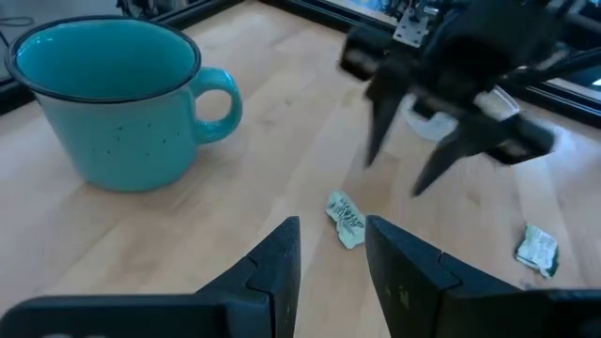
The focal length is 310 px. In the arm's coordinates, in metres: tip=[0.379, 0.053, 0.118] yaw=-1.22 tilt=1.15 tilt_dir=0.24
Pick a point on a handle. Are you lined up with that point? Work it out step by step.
Handle: at (213, 79)
Where the gripper would land if lowered vertically: (274, 334)
Gap right in the picture ≈ -0.072 m
Gap up in the picture ≈ 0.155 m
Picture right, in the arm's axes = (cos(yaw), sin(yaw)) = (cos(-1.22), sin(-1.22)) = (0.344, -0.939)
Picture up, in the arm's axes = (-sin(yaw), cos(yaw)) = (0.939, 0.344)
Move = gap right × picture right + gap up × picture up = -0.072 × (0.344, -0.939) + 0.155 × (0.939, 0.344) = (0.121, 0.121) m
Target = tip + move = (0.379, 0.053) + (0.121, 0.121) = (0.500, 0.174) m
Distance to move = √(0.121² + 0.121²) = 0.171 m
Lined up (within 0.02 m)? 0.171 ≥ 0.02, so no
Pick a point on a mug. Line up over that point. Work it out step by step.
Mug: at (114, 75)
Where the gripper would land if lowered vertically: (274, 334)
Gap right in the picture ≈ -0.154 m
Gap up in the picture ≈ 0.165 m
Picture right, in the arm's axes = (cos(yaw), sin(yaw)) = (cos(-1.22), sin(-1.22)) = (0.344, -0.939)
Picture up, in the arm's axes = (-sin(yaw), cos(yaw)) = (0.939, 0.344)
Move = gap right × picture right + gap up × picture up = -0.154 × (0.344, -0.939) + 0.165 × (0.939, 0.344) = (0.102, 0.201) m
Target = tip + move = (0.379, 0.053) + (0.102, 0.201) = (0.481, 0.254) m
Distance to move = √(0.102² + 0.201²) = 0.225 m
Lined up to begin with (within 0.02 m)? 0.225 ≥ 0.02, so no
